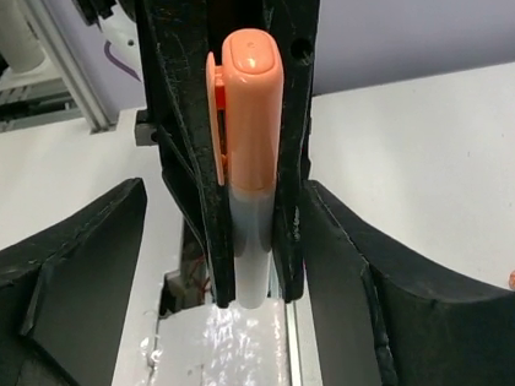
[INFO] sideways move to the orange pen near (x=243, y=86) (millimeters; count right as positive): +7
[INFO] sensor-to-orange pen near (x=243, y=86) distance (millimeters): 117
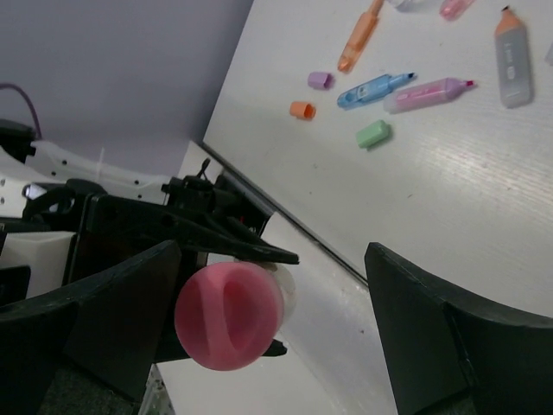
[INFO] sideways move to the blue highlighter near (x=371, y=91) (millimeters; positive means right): +117
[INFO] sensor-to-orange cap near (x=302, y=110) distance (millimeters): 527
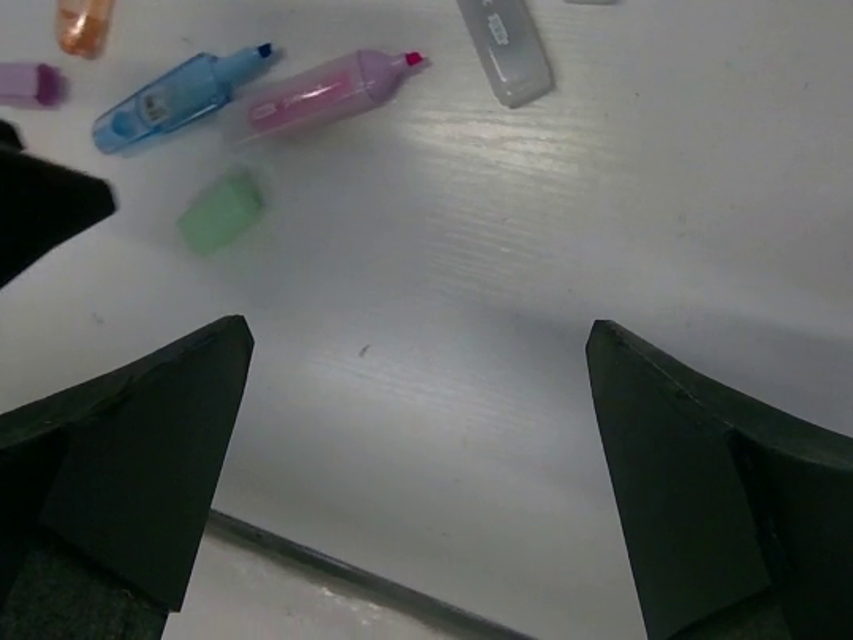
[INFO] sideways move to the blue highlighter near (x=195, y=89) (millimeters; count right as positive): -112
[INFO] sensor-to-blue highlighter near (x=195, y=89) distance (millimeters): 295
